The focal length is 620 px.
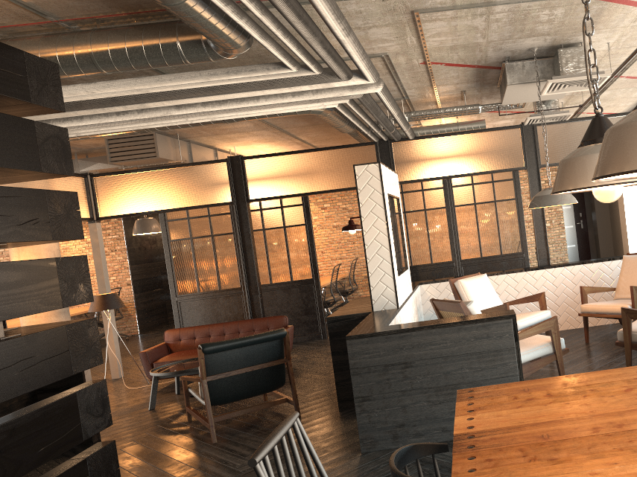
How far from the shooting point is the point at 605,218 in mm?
13638

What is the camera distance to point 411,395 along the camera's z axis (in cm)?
427

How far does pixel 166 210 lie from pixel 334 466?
565 cm

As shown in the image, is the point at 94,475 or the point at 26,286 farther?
the point at 94,475

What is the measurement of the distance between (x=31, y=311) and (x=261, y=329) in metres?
4.48

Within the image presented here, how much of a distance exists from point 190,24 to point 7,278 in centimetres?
161

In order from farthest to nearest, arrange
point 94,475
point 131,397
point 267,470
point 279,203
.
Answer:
point 279,203
point 131,397
point 94,475
point 267,470

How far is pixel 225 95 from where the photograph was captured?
5288 millimetres

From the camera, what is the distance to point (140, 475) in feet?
16.1

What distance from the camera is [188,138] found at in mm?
9307

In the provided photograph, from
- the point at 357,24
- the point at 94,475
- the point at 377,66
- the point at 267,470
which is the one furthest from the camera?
the point at 377,66

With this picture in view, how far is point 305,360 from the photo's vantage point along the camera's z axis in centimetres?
825

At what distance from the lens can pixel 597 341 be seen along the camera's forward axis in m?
6.29

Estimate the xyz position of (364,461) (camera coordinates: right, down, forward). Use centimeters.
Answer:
(31, 149, 420)

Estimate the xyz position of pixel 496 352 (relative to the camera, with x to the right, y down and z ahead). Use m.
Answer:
(1.20, 0.79, 4.12)

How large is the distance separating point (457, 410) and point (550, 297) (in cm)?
547

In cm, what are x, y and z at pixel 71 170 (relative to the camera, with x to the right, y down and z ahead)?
(-142, -41, 433)

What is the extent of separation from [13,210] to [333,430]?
2.63m

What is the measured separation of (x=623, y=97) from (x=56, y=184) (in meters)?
7.70

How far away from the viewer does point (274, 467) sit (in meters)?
4.46

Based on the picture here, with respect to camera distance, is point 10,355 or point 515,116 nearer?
point 10,355

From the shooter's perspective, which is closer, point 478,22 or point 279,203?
point 478,22

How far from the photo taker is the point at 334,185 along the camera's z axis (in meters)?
8.64
